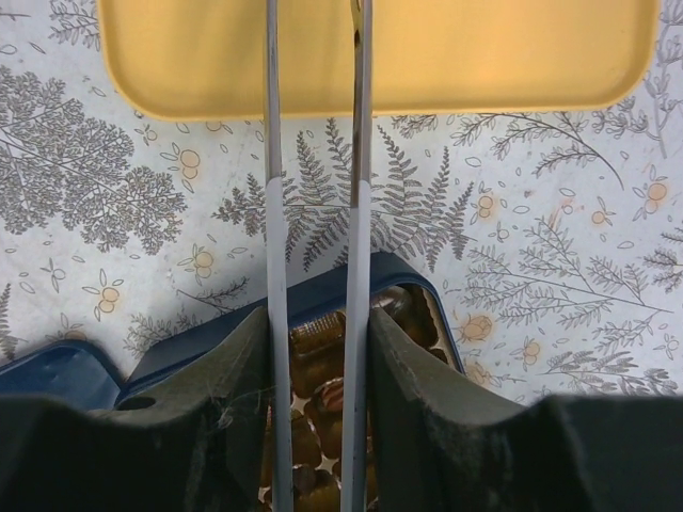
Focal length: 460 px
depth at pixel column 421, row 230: 11.5 inches.
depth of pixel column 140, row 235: 10.6 inches.
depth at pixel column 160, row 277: 10.9 inches.
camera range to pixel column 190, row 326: 11.2 inches.
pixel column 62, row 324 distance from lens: 10.8 inches.
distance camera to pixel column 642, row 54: 10.9 inches.
